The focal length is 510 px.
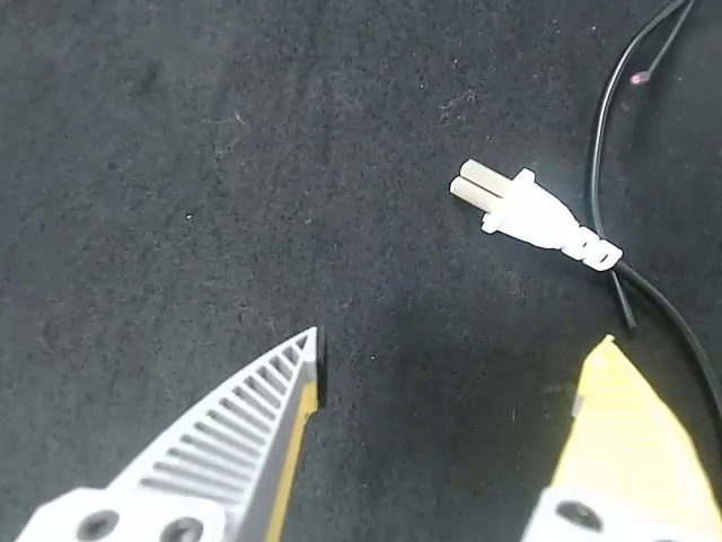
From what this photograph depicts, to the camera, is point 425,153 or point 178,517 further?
point 425,153

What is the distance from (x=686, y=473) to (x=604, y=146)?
11.9 centimetres

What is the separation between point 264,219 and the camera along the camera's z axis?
16.9 centimetres

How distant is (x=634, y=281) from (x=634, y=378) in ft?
0.209

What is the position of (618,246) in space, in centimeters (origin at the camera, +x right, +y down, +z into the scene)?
(8.7, -0.6, 16.6)

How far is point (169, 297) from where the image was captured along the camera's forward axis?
0.167 meters

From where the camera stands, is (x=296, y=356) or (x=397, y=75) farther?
(x=397, y=75)

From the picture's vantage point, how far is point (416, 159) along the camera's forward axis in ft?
0.561

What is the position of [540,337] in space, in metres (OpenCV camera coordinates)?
(0.060, 0.023, 0.162)

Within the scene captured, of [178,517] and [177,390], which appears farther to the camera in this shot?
[177,390]

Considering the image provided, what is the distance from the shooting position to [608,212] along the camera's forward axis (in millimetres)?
167

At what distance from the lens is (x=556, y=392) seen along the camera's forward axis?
15.9 cm

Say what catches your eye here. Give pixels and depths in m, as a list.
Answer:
- plug (530, 215): 0.153 m

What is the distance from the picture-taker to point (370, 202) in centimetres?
16.9

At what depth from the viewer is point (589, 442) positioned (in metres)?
0.092

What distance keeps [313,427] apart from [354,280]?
1.87 inches

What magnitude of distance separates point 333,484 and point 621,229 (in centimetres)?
12.2

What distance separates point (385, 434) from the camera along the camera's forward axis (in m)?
0.159
